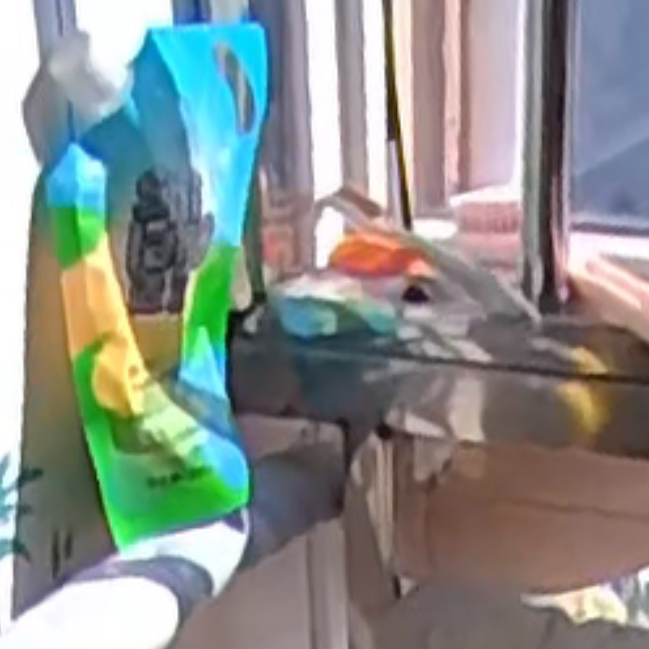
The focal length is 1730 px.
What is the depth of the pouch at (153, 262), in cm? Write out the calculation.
Edge pixels: (156, 26), (133, 546)
Real span ≈ 21.6 cm
Apparent span = √((156 − 133)² + (546 − 26)²) = 521 px
Distance = focal length × real span / apparent span = 1730 × 21.6 / 521 = 71.7 cm
